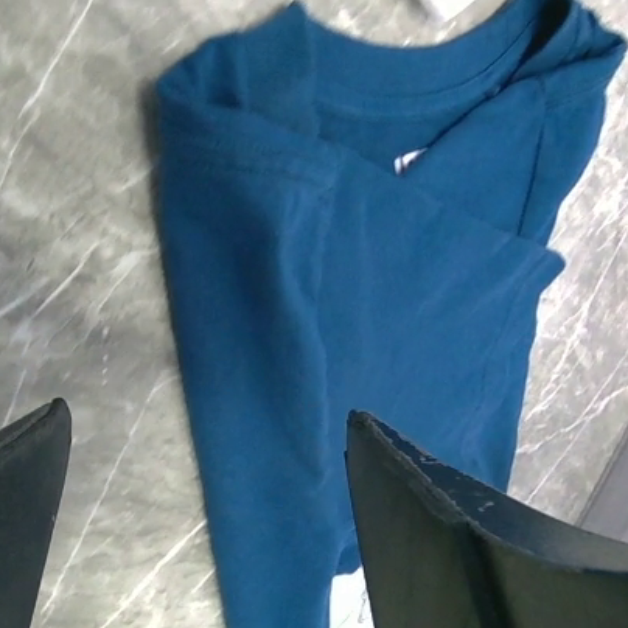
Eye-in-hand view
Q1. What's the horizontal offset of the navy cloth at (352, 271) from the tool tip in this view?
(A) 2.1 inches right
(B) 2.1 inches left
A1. A

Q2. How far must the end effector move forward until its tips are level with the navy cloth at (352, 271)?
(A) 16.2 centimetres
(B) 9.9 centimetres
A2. B

